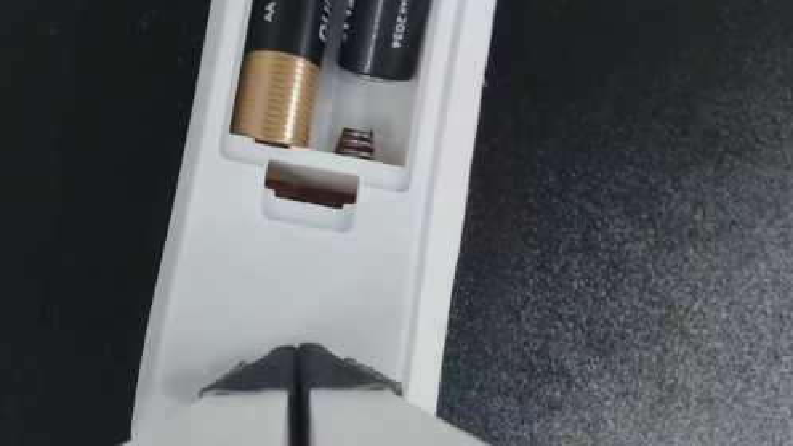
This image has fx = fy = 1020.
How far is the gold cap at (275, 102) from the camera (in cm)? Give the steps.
True size: about 1.6 cm
Endpoints: (269, 141), (284, 54)
Apparent size = sqrt((284 - 269)^2 + (141 - 54)^2) = 88 px
Distance = focal length * true size / apparent size = 1020 * 1.6 / 88 = 18.5 cm
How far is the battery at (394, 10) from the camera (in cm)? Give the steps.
True size: about 1.4 cm
Endpoints: (348, 3), (426, 15)
Apparent size = sqrt((426 - 348)^2 + (15 - 3)^2) = 79 px
Distance = focal length * true size / apparent size = 1020 * 1.4 / 79 = 18.1 cm
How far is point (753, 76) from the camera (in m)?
0.20
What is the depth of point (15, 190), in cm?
19.1
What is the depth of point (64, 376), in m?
0.19
